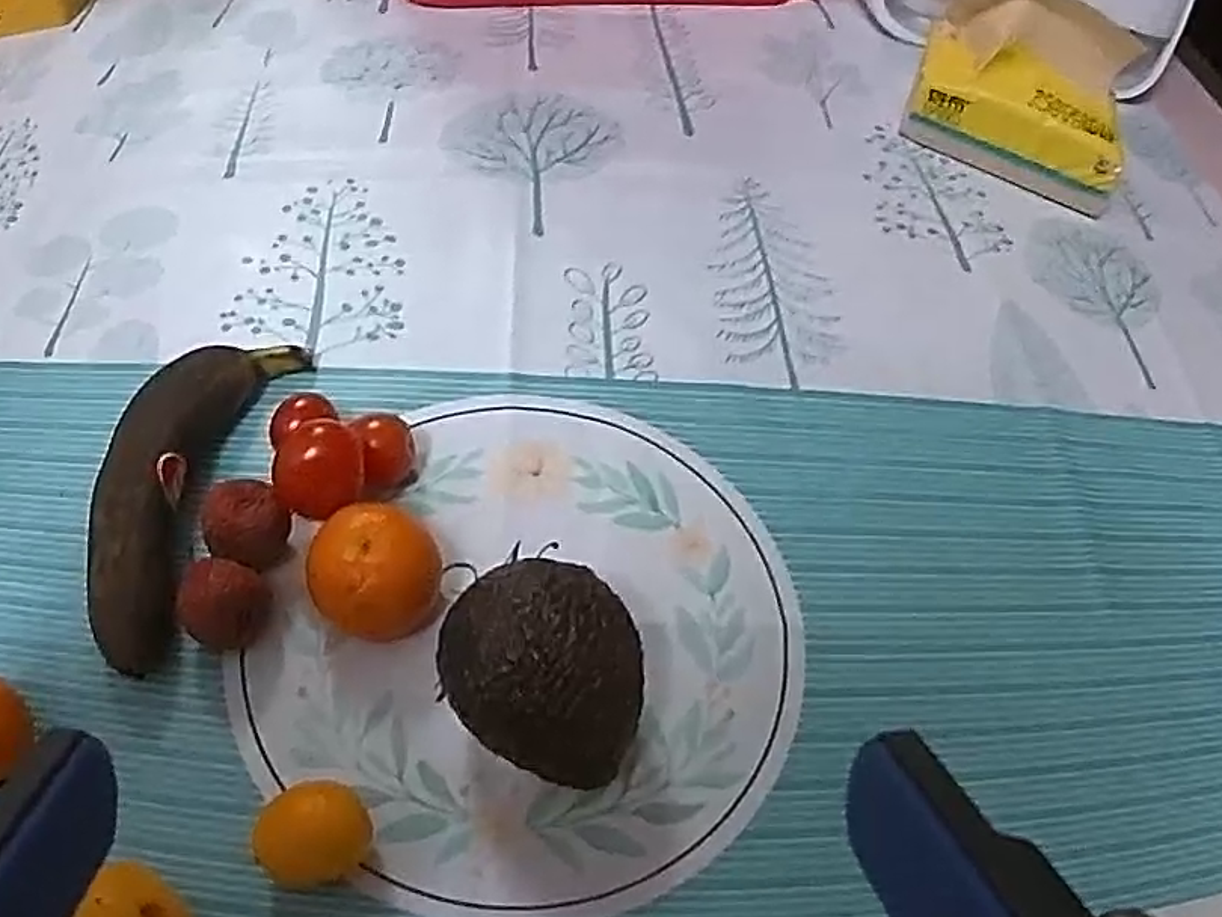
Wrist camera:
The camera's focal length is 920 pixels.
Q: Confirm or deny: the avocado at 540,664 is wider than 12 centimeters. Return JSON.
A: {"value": false}
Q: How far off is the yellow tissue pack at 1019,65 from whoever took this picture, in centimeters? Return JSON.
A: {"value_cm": 43}
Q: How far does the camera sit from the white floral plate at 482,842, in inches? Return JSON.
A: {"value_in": 11}
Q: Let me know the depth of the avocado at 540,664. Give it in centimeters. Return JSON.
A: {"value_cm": 25}
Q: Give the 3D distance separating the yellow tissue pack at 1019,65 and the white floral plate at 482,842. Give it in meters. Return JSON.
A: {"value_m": 0.49}
